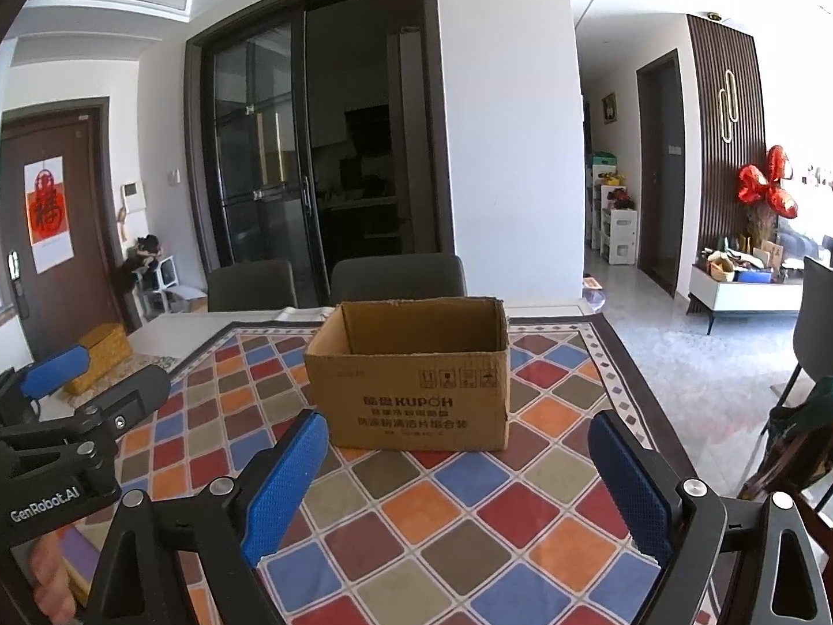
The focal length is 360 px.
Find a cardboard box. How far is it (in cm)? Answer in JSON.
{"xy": [400, 375], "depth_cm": 36.8}
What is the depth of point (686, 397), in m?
1.474
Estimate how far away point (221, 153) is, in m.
1.590
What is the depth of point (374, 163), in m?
3.032
